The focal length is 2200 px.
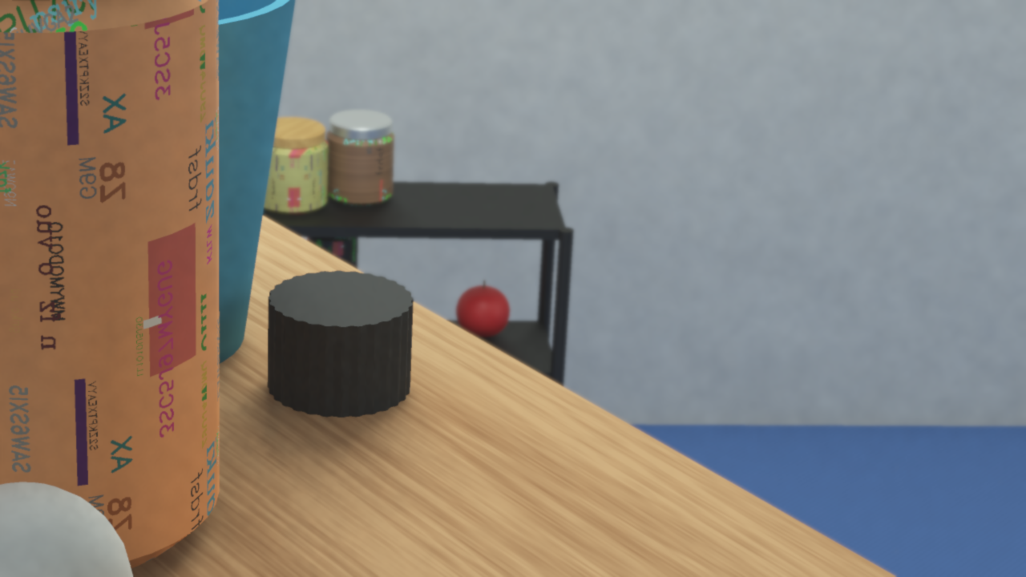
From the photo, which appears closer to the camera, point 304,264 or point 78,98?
point 78,98

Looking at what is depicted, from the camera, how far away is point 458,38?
3.508m

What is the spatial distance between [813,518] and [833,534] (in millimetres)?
58

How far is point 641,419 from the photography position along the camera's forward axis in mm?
3801

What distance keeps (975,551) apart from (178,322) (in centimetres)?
311.1

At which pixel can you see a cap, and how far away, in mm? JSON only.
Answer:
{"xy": [339, 343], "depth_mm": 548}

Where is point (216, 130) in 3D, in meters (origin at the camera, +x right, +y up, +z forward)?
(-0.063, 0.034, 0.467)

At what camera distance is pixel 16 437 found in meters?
0.453

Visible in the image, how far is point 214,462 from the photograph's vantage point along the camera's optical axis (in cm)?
49.3

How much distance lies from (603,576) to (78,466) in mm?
118

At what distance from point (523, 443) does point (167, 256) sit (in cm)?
12.8

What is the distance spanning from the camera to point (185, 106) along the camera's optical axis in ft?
1.467

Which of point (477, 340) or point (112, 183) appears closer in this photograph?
point (112, 183)

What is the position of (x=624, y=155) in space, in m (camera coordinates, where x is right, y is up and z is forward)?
(0.183, 0.218, 3.611)

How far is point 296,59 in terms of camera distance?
349.8 cm

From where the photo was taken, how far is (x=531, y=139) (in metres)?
3.586

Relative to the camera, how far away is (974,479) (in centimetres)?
367.3

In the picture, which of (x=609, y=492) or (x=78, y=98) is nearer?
(x=78, y=98)
